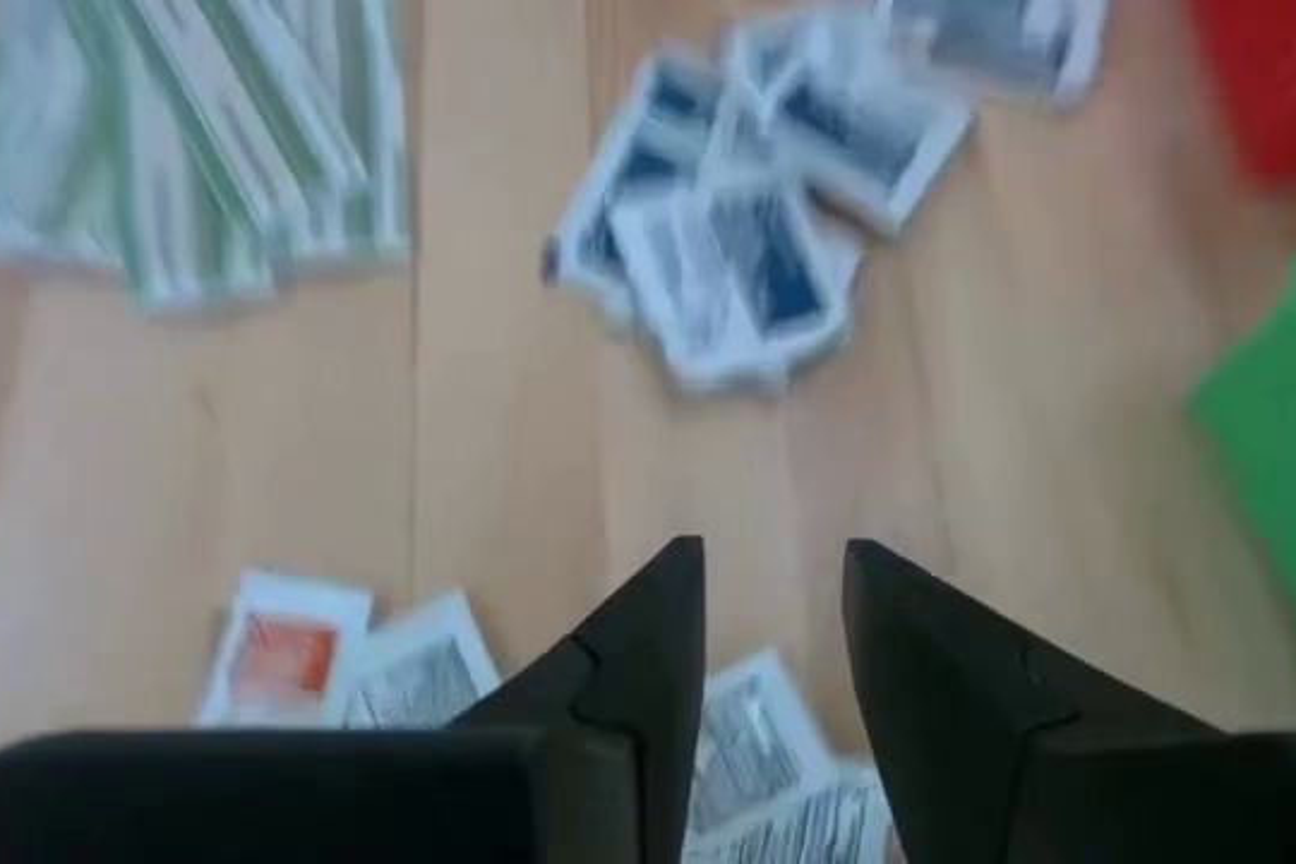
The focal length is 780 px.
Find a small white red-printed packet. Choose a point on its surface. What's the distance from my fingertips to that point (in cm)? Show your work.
Where the fingertips would meet: pixel (777, 564), depth ≈ 10.9 cm
Small white red-printed packet: pixel (298, 625), depth ≈ 16.6 cm
Ahead = object depth - fingertip depth = 16.6 - 10.9 = 5.7 cm
Right of the fingertips ≈ -9.7 cm
Down from the fingertips ≈ 2.3 cm
Distance = √(ahead² + right² + down²) = √(5.7² + (-9.7)² + 2.3²) = 11.5 cm
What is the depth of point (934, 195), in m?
0.203
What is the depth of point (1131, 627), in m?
0.174
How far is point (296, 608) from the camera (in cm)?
16.7
